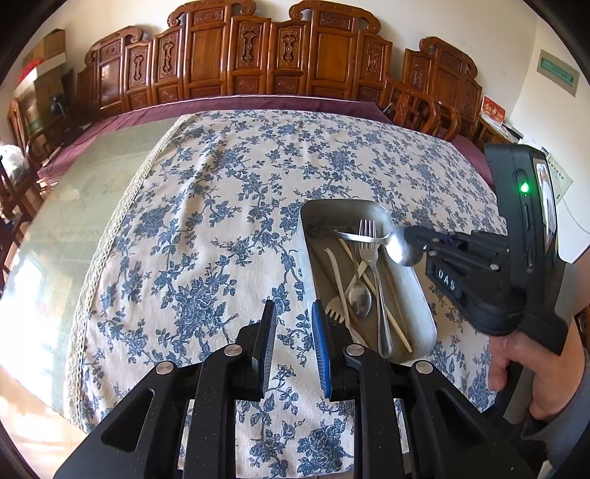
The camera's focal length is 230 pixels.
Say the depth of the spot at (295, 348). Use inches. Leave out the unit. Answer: 8.8
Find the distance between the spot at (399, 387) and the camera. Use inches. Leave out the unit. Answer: 2.6
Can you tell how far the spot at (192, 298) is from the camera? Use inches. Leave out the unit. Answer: 9.6
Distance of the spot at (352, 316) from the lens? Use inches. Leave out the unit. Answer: 9.8
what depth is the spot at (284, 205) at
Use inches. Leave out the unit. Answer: 13.6
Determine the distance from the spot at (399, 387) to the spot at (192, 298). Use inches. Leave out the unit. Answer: 9.4
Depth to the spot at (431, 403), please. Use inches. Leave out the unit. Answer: 1.9
